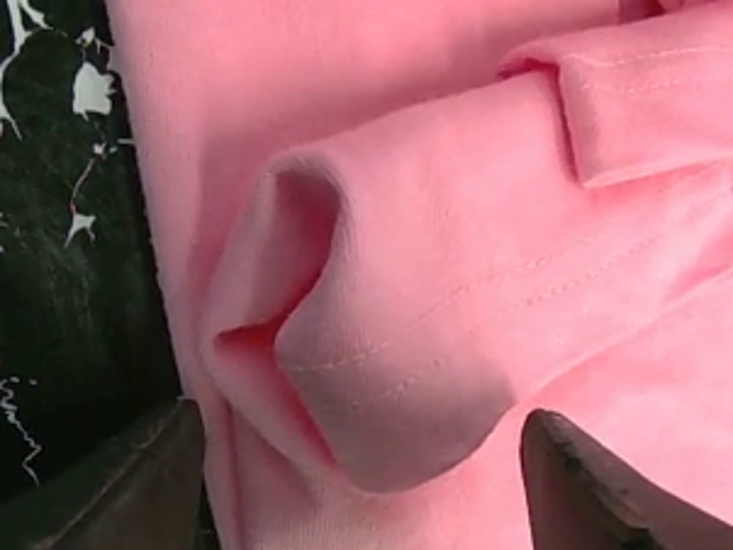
[request] Is the surface at [656, 324] in excess of 44 cm from the lens?
(A) No
(B) Yes
[reply] (A) No
[request] From this vantage point, how far off is the surface at [627, 441]?
(A) 33.6 cm
(B) 19.0 cm
[reply] (B) 19.0 cm
[request] Identify whichever of the surface at [717, 485] and the surface at [278, 546] lies farther from the camera.
(A) the surface at [278, 546]
(B) the surface at [717, 485]
[reply] (B) the surface at [717, 485]
[request] Let me know the depth of the surface at [105, 122].
(A) 14.6 cm
(B) 8.3 cm
[reply] (A) 14.6 cm
[request] What is the distance between the camera and the surface at [605, 249]?
(A) 16.2 cm
(B) 8.7 cm
[reply] (A) 16.2 cm
[request] What is the Euclidean distance between the surface at [278, 546] and the surface at [627, 441]?
(A) 11.3 cm
(B) 5.4 cm
(C) 7.8 cm
[reply] (C) 7.8 cm
[request] the depth at the surface at [381, 517]?
(A) 25.4 cm
(B) 15.9 cm
[reply] (B) 15.9 cm
[request] What's the spatial distance between the surface at [656, 324] and the surface at [717, 485]?
(A) 7.8 cm
(B) 2.3 cm
(C) 1.3 cm
(D) 4.3 cm
[reply] (D) 4.3 cm
